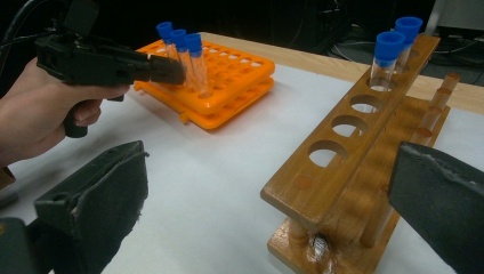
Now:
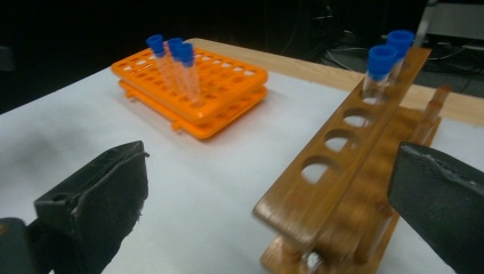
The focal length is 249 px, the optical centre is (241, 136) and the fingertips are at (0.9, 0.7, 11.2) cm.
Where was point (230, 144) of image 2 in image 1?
[236, 135]
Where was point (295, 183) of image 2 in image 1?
[302, 166]
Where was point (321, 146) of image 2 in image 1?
[328, 131]
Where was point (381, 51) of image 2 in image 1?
[389, 37]
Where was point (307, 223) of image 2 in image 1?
[314, 203]
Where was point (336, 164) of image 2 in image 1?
[342, 149]
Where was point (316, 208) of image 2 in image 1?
[323, 190]
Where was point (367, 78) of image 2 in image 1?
[374, 66]
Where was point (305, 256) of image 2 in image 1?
[311, 240]
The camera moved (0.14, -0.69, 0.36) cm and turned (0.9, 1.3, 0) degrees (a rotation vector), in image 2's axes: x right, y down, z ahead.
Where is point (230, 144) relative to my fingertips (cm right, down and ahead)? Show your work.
Match in image 1: (236, 135)
Lens distortion: small
Corrected for the turn = (236, 135) rotated by (-0.9, -1.3, 0) degrees = (230, 139)
Disparity in y = 139 − 144 = -5 px, too small to triangulate
Depth ≈ 29.9 cm
Right of the camera = (x − centre x) × depth / focal length = (230 − 241) × 29.9 / 249 = -1.3 cm
Down from the camera = (y − centre y) × depth / focal length = (144 − 136) × 29.9 / 249 = 1.0 cm
Offset = (right, down, depth) − fingertips = (-1.3, 1.0, 29.9) − (0.9, 0.7, 11.2) = (-2.2, 0.3, 18.7) cm
Between the fingers? no
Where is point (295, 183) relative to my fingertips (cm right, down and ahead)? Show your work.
Match in image 1: (302, 166)
Lens distortion: small
Corrected for the turn = (302, 166) rotated by (-0.9, -1.3, 0) degrees = (296, 170)
Disparity in y = 170 − 183 = -13 px
Pixels from centre = 170 − 136 = 34 px
Depth = (focal length × move down − pixels from centre × move ahead) / disparity = (249 × (-0.69) − 34 × 0.36) / (-13) = (-171.81 − 12.24) / (-13) = -184.05 / (-13) = 14.2 cm
Right of the camera = (x − centre x) × depth / focal length = (295 − 241) × 14.2 / 249 = 3.1 cm
Down from the camera = (y − centre y) × depth / focal length = (183 − 136) × 14.2 / 249 = 2.7 cm
Offset = (right, down, depth) − fingertips = (3.1, 2.7, 14.2) − (0.9, 0.7, 11.2) = (2.2, 2.0, 3.0) cm
Between the fingers? no
